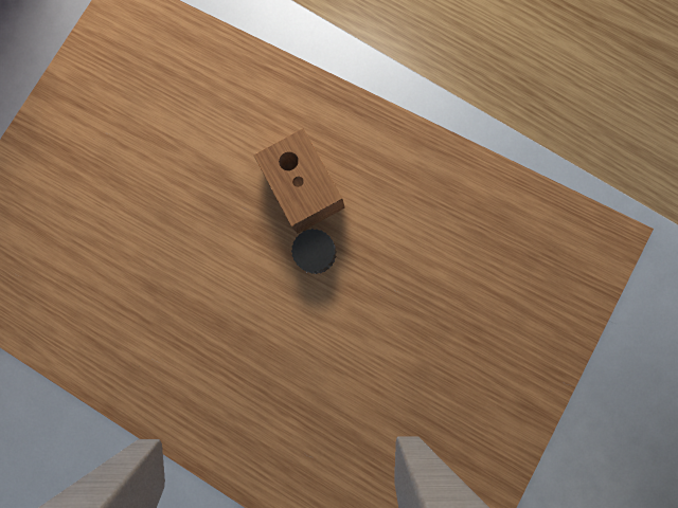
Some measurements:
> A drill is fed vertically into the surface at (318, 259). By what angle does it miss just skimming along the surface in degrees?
About 90°.
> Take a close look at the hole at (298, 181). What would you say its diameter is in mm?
About 11 millimeters.
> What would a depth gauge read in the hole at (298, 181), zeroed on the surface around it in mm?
About 5 millimeters.
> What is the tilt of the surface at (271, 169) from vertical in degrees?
About 90°.
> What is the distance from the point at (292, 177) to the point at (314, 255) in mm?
About 82 millimeters.
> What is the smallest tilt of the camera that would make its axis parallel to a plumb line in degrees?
About 10°.
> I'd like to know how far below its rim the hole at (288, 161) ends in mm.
About 29 millimeters.
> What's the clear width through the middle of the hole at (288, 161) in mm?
About 20 millimeters.
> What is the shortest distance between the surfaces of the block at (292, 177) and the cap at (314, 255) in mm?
About 6 millimeters.
